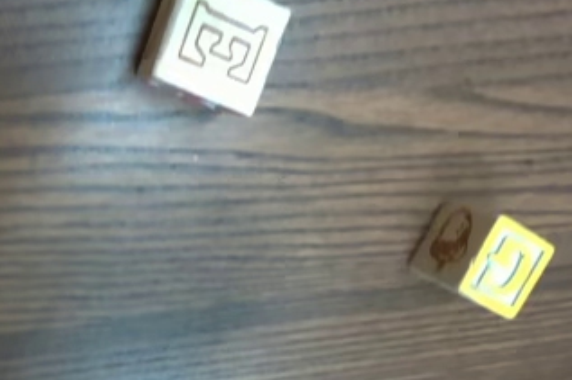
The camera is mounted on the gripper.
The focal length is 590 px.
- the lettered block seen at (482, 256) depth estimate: 19.7 cm.
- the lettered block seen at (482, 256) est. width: 4.1 cm.
